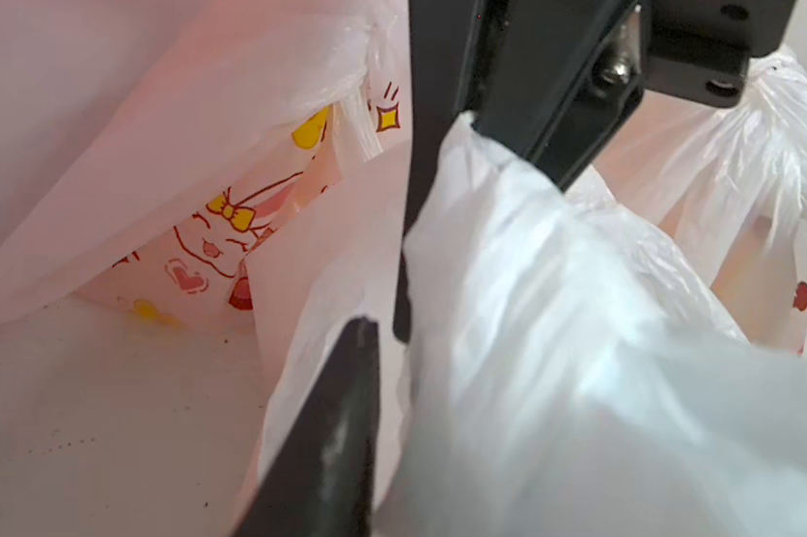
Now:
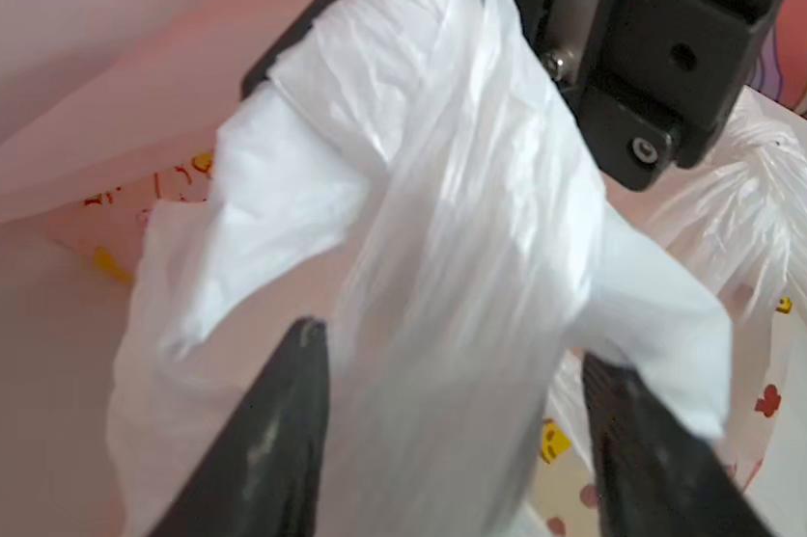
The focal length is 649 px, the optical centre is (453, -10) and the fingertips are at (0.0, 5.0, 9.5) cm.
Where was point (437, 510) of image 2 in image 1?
out of view
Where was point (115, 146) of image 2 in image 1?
[133, 209]
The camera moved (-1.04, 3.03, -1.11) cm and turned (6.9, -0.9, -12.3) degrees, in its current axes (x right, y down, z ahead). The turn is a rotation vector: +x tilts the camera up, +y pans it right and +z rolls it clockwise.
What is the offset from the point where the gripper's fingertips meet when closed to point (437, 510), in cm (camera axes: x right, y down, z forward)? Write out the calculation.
Same point in image 1: out of view, so can't triangulate
Estimated depth: about 9.0 cm
Right of the camera: about -0.2 cm
Down from the camera: about 6.8 cm
Offset = (right, down, depth) - fingertips = (-0.2, 6.8, 9.0) - (0.0, 5.0, 9.5) = (-0.2, 1.8, -0.5) cm
If I closed now, would that point be between the fingertips? maybe
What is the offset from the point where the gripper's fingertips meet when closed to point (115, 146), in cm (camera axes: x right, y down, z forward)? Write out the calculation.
Same point in image 1: (133, 209)
Lens distortion: small
Without the rotation = (133, 209) rotated by (-6.9, 0.9, 12.3) degrees = (83, 221)
Parallax in y = 221 - 146 = 75 px
Pixels from centre = 221 - (-10) = 231 px
Depth = (focal length * move down - pixels from centre * move ahead) / parallax = (649 * 3.03 - 231 * (-1.11)) / 75 = (1966.47 - (-256.41)) / 75 = 2222.88 / 75 = 29.6 cm
Right of the camera: about -15.4 cm
Down from the camera: about 6.7 cm
Offset = (right, down, depth) - fingertips = (-15.4, 6.7, 29.6) - (0.0, 5.0, 9.5) = (-15.4, 1.7, 20.1) cm
If I closed now, would that point be between the fingertips? no
